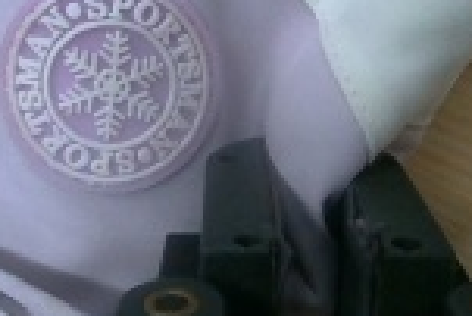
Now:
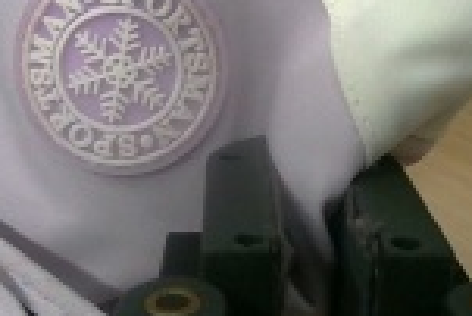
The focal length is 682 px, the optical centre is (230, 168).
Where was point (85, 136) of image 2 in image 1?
moved
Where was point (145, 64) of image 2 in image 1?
moved
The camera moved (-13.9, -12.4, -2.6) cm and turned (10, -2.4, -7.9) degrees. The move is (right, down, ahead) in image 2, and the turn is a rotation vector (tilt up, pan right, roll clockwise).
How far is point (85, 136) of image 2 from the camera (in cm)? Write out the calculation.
Match in image 1: it moved, so can't triangulate
Estimated depth ≈ 9.3 cm
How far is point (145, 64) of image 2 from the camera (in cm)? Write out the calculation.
Match in image 1: it moved, so can't triangulate
Estimated depth ≈ 9.2 cm
